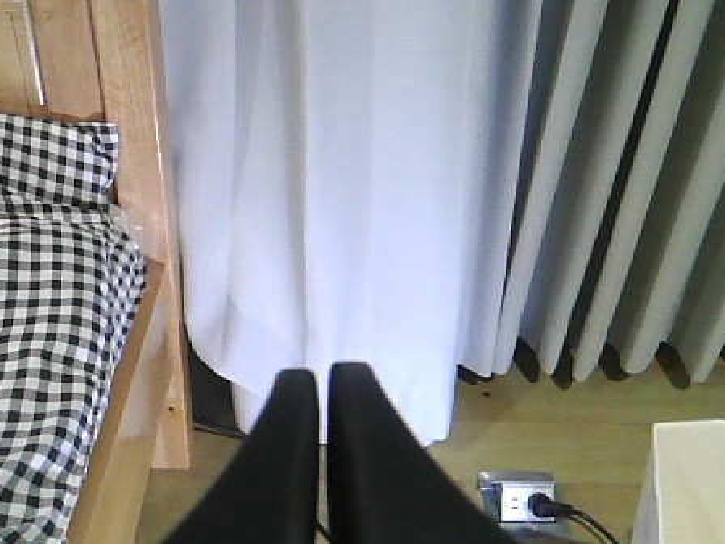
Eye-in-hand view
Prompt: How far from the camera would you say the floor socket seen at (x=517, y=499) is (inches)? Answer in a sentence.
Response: The camera sees the floor socket seen at (x=517, y=499) at a depth of 50.2 inches.

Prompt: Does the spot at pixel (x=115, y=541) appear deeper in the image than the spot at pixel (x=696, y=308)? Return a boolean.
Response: false

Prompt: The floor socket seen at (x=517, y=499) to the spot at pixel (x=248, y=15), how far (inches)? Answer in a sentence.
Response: The actual distance between the floor socket seen at (x=517, y=499) and the spot at pixel (x=248, y=15) is close to 32.5 inches.

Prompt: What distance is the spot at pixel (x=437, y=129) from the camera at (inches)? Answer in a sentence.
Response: Seen from the camera, the spot at pixel (x=437, y=129) lies at a depth of 41.6 inches.

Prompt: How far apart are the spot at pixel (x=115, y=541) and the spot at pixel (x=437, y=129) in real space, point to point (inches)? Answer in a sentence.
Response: A straight line from the spot at pixel (x=115, y=541) to the spot at pixel (x=437, y=129) would be 24.6 inches long.

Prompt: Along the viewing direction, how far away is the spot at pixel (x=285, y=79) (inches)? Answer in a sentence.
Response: The distance from the camera to the spot at pixel (x=285, y=79) comes out to 39.1 inches.

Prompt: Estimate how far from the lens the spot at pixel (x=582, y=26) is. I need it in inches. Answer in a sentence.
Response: The spot at pixel (x=582, y=26) has a depth from the camera of 43.4 inches.

